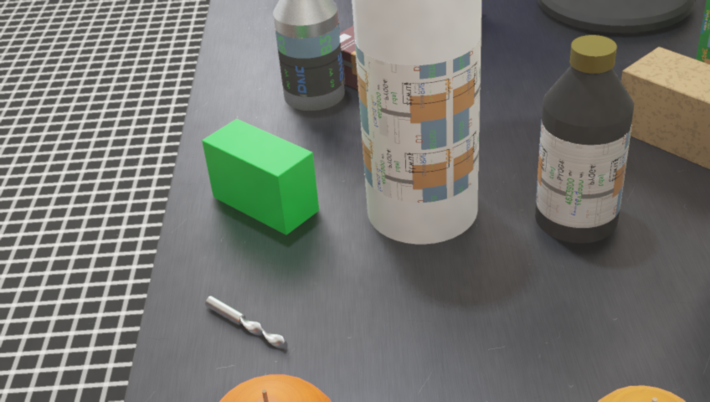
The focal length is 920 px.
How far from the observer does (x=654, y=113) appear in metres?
0.77

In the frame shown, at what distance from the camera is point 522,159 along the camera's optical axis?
782 mm

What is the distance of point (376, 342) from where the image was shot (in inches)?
24.63

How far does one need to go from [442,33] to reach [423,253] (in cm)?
17.8

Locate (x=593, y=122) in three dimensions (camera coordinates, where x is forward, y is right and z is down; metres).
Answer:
(0.629, 0.163, -0.053)

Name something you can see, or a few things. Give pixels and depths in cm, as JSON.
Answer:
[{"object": "block", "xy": [262, 175], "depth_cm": 70.1}, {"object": "bottle", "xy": [583, 146], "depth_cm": 63.9}]

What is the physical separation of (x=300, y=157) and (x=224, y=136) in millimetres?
71

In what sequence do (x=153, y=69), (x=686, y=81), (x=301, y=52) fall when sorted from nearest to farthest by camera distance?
(x=686, y=81) → (x=301, y=52) → (x=153, y=69)

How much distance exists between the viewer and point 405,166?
66.1 cm

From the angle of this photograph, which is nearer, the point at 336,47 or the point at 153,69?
the point at 336,47

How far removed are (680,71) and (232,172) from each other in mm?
378

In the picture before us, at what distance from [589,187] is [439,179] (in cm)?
10.7

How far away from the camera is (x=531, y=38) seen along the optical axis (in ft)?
3.12

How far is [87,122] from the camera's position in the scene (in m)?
2.25

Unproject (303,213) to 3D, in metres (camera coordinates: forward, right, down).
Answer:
(0.729, -0.041, 0.010)

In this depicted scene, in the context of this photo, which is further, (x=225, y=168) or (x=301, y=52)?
(x=301, y=52)

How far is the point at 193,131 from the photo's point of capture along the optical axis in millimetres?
852

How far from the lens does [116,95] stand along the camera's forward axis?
234.3 cm
